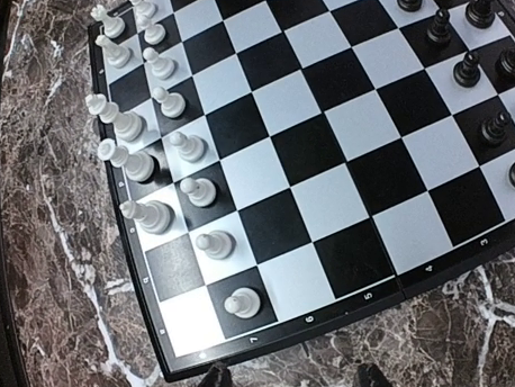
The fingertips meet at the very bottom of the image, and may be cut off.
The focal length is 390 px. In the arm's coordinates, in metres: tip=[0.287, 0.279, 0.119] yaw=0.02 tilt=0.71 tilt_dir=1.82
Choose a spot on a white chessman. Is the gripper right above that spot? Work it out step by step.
White chessman: pixel (153, 214)
Where the gripper would land: (330, 335)
Offset right in the picture ≈ -0.097 m
Offset up in the picture ≈ 0.063 m
Picture right, in the arm's axes = (cos(yaw), sin(yaw)) = (cos(0.02), sin(0.02)) = (1.000, 0.020)
Picture up, in the arm's axes = (-sin(yaw), cos(yaw)) = (-0.020, 1.000)
Move = offset right × picture right + offset up × picture up = -0.097 × (1.000, 0.020) + 0.063 × (-0.020, 1.000) = (-0.098, 0.061) m
New position = tip + move = (0.287, 0.279) + (-0.098, 0.061) = (0.189, 0.340) m
Length of the move = √((-0.098)² + 0.061²) = 0.115 m
Lined up (within 0.02 m)? 0.115 ≥ 0.02, so no
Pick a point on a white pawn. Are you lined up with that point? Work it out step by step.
White pawn: pixel (218, 244)
Where the gripper would land: (330, 335)
Offset right in the picture ≈ -0.056 m
Offset up in the picture ≈ 0.046 m
Picture right, in the arm's axes = (cos(yaw), sin(yaw)) = (cos(0.02), sin(0.02)) = (1.000, 0.020)
Picture up, in the arm's axes = (-sin(yaw), cos(yaw)) = (-0.020, 1.000)
Move = offset right × picture right + offset up × picture up = -0.056 × (1.000, 0.020) + 0.046 × (-0.020, 1.000) = (-0.057, 0.045) m
New position = tip + move = (0.287, 0.279) + (-0.057, 0.045) = (0.230, 0.324) m
Length of the move = √((-0.057)² + 0.045²) = 0.073 m
Lined up (within 0.02 m)? 0.073 ≥ 0.02, so no
